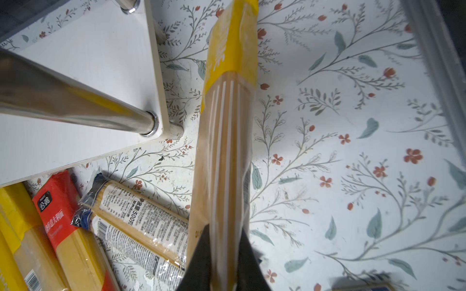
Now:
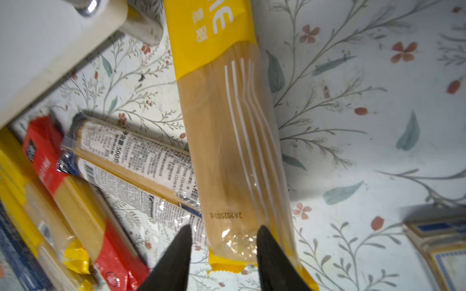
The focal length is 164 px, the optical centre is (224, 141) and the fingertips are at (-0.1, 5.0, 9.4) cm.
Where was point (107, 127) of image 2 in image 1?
[126, 192]
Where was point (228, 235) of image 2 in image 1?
out of view
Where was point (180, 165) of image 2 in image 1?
[184, 233]
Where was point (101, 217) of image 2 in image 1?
[100, 270]
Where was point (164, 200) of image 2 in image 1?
[168, 261]
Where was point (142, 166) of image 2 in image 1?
[152, 231]
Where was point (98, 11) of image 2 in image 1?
[155, 134]
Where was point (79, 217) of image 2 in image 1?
[79, 270]
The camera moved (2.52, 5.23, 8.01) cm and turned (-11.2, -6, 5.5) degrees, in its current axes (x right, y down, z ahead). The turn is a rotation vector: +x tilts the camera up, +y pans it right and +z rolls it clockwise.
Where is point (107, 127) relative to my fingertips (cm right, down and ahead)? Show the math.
Match in image 1: (126, 192)
Lens distortion: small
With the camera's turn undone = (126, 192) rotated by (11.2, 6, -5.5) degrees = (155, 164)
Shift in x = 155 - 107 = 48 px
Pixels from centre = 155 - 224 = -69 px
Depth = (focal length * move right - pixels from centre * move ahead) / shift = (164 * 2.52 - (-69) * 8.01) / 48 = (413.28 - (-552.69)) / 48 = 965.97 / 48 = 20.1 cm
Right of the camera = (x - centre x) * depth / focal length = (107 - 224) * 20.1 / 164 = -14.3 cm
Down from the camera = (y - centre y) * depth / focal length = (127 - 141) * 20.1 / 164 = -1.7 cm
From the fingertips = (right, down, depth) - fingertips = (-14.3, -1.7, 20.1) - (-0.1, 5.0, 9.4) = (-14.2, -6.7, 10.7) cm
Would closing now pinch that exact spot? no
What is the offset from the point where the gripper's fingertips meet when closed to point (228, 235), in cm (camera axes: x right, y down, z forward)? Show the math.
Match in image 1: out of view, so can't triangulate
Estimated depth: about 10.8 cm
Right of the camera: about 0.2 cm
Down from the camera: about 5.8 cm
From the fingertips = (right, down, depth) - fingertips = (0.2, 5.8, 10.8) - (-0.1, 5.0, 9.4) = (0.3, 0.8, 1.4) cm
Would closing now pinch that exact spot? maybe
